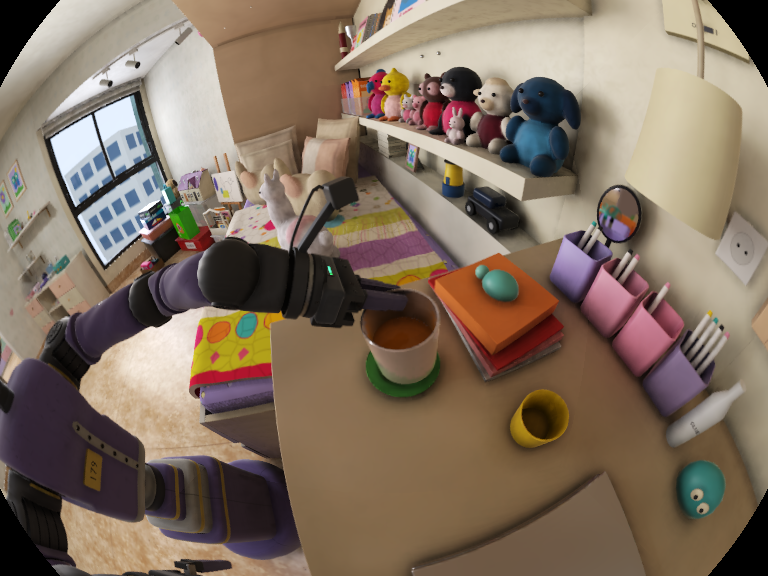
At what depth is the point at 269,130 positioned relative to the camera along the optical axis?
66.66 inches

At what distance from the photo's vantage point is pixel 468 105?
1.896ft

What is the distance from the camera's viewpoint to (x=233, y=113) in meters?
1.487

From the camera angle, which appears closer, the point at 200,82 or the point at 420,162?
the point at 420,162

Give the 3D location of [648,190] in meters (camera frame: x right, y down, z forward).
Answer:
(0.292, -0.108, 0.167)

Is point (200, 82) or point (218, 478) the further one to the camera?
point (200, 82)

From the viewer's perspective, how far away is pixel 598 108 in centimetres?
30.3

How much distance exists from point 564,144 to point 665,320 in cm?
35.5

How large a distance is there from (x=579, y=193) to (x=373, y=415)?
1.985 feet

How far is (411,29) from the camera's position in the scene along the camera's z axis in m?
0.541

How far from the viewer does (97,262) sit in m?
1.770

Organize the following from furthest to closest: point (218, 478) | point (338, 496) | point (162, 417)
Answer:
point (162, 417) → point (218, 478) → point (338, 496)

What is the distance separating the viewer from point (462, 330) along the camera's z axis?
0.362 m

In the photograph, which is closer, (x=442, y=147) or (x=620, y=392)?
(x=620, y=392)

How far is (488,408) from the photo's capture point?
28.5 centimetres

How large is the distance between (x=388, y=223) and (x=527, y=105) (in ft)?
2.735

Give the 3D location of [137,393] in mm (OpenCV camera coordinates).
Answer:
(-1683, 720, 1109)

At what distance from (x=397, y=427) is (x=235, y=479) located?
63.2 centimetres

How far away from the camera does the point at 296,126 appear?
1750mm

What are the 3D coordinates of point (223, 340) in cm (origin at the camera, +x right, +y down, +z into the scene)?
(-52.1, 17.0, 72.7)

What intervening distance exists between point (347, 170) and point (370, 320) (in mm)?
1473

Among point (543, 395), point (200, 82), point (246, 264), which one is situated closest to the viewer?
point (246, 264)

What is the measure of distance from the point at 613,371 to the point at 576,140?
0.480 m
